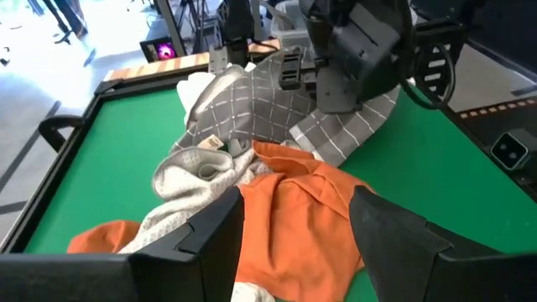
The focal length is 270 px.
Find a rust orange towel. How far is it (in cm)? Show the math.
Location: (105, 239)
Edges: (75, 236), (133, 236)
Apparent span = 133 - 75 = 58 px
Actual span ≈ 7.5 cm
Distance from the camera = focal length * actual span / apparent span = 270 * 7.5 / 58 = 34.9 cm
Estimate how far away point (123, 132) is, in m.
0.583
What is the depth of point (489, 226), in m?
0.337
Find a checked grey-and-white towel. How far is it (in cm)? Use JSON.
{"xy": [256, 111], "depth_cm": 41.3}
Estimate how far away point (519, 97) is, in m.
1.714
